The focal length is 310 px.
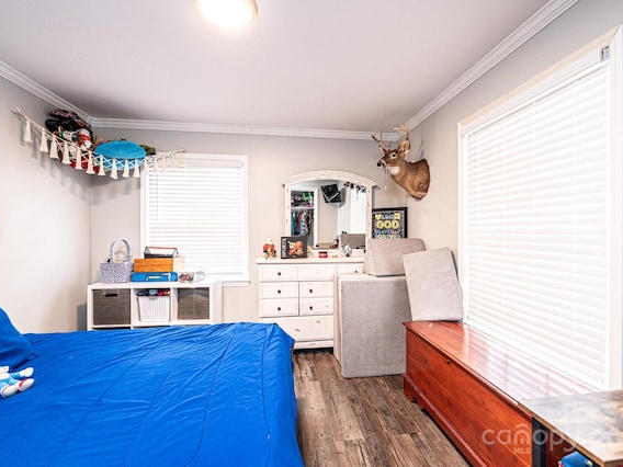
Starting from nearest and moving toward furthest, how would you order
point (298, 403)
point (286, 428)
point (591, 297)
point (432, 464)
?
point (286, 428), point (591, 297), point (432, 464), point (298, 403)

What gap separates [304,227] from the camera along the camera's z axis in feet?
12.4

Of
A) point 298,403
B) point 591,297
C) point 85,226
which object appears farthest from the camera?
point 85,226

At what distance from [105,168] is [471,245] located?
11.7 feet

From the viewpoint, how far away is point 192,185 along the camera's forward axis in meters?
3.71

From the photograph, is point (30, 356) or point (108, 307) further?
point (108, 307)

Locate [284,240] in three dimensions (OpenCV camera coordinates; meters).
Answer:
(-0.30, 0.08, 3.58)

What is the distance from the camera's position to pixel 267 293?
3.34 meters

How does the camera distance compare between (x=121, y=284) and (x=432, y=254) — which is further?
(x=121, y=284)

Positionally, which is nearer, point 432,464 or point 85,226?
point 432,464

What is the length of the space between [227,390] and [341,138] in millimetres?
3227

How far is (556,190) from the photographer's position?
167 centimetres

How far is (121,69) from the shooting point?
2428 millimetres

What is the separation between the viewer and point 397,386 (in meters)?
2.68

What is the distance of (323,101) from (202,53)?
1158 mm

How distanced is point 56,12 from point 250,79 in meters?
1.19

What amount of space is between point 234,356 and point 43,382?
0.81m

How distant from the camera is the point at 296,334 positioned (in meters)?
3.37

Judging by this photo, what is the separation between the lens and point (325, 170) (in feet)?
12.5

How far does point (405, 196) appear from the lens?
3732 mm

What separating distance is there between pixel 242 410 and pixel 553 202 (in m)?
1.90

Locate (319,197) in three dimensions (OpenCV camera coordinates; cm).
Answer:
(11, -44, 382)

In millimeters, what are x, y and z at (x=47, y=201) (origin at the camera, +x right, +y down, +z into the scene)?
(-2375, -292, 2896)
